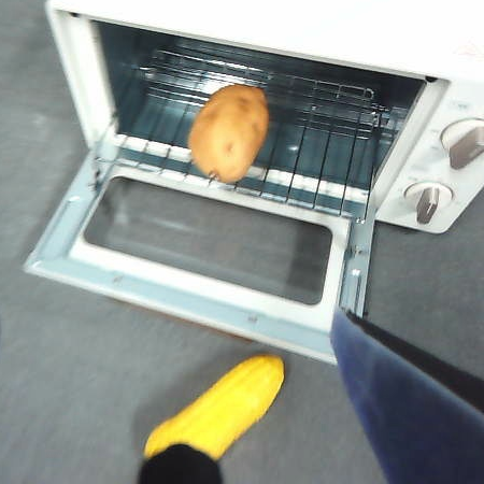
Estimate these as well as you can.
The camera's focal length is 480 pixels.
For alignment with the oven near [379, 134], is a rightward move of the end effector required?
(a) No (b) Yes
(b)
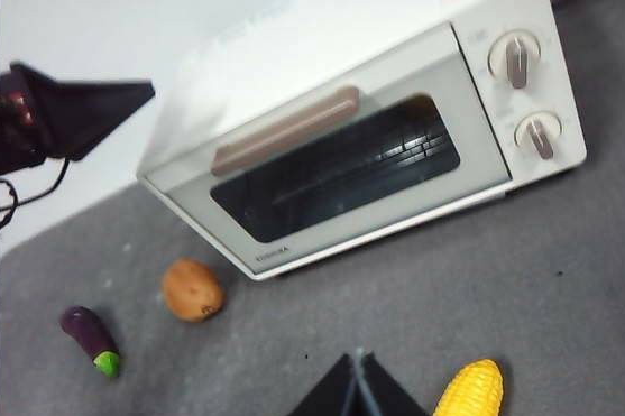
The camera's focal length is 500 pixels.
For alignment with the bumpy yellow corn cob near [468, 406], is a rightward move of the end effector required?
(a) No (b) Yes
(b)
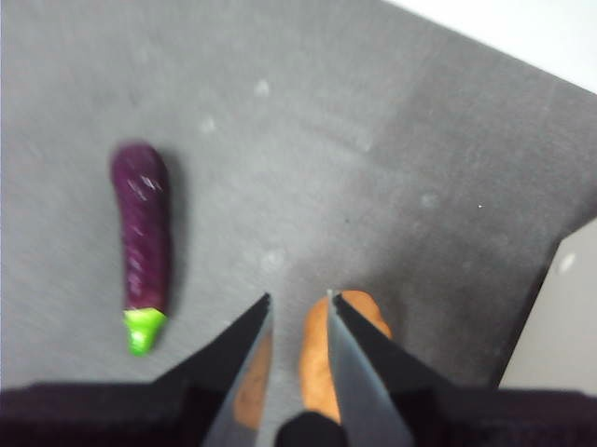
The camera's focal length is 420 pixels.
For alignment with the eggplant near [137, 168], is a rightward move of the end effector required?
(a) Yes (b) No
(b)
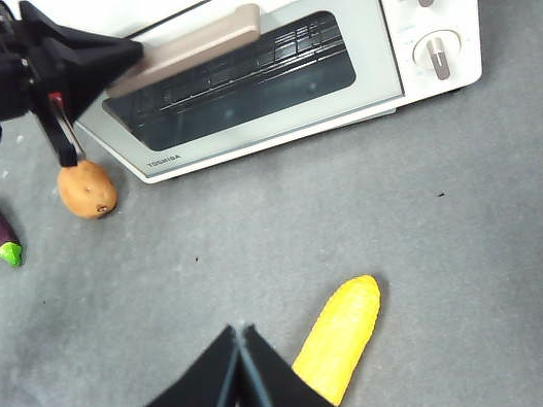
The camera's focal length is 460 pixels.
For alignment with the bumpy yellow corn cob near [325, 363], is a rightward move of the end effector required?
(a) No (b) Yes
(b)
